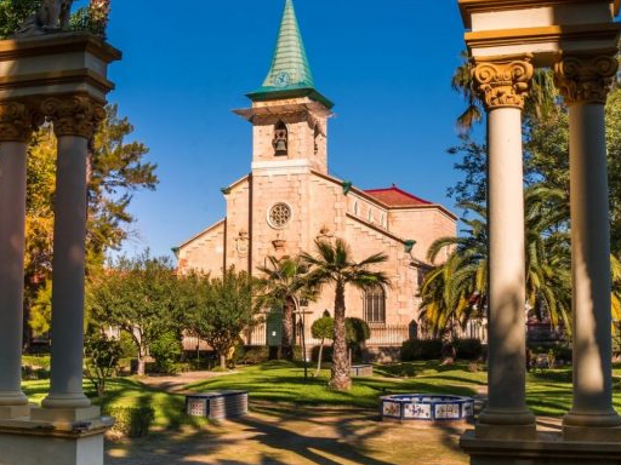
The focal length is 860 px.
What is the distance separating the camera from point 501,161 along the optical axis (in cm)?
964

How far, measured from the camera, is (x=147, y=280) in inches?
1509

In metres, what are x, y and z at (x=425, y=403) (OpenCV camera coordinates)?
(2.53, 3.82, 19.19)

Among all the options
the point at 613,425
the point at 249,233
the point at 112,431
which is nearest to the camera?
the point at 613,425

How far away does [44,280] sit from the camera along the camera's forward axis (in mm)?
43949

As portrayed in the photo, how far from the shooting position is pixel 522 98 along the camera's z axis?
968 centimetres

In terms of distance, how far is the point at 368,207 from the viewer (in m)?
61.4

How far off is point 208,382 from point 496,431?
978 inches

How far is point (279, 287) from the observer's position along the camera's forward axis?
4108cm

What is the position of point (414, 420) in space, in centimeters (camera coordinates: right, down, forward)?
(231, 423, 1937)

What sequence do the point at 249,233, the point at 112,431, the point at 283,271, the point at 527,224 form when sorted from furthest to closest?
the point at 249,233 → the point at 283,271 → the point at 527,224 → the point at 112,431

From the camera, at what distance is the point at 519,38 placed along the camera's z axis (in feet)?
31.7

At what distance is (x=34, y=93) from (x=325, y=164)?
154 feet

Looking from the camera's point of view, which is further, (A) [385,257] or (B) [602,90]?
(A) [385,257]

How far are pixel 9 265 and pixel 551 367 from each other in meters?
33.4

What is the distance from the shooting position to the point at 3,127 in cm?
1120

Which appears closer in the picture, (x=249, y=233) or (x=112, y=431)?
(x=112, y=431)

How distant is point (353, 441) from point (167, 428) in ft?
14.2

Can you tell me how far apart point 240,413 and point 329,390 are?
7371 mm

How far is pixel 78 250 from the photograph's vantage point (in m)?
11.0

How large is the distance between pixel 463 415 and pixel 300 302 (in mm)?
24264

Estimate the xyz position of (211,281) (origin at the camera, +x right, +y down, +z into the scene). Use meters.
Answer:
(-4.82, 2.39, 41.38)

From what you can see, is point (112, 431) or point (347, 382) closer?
point (112, 431)
